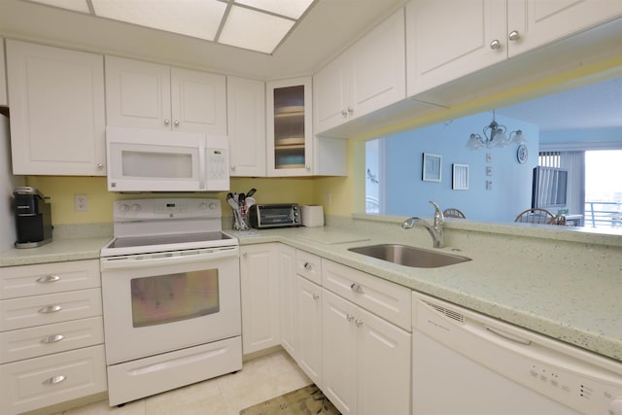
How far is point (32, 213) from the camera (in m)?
1.682
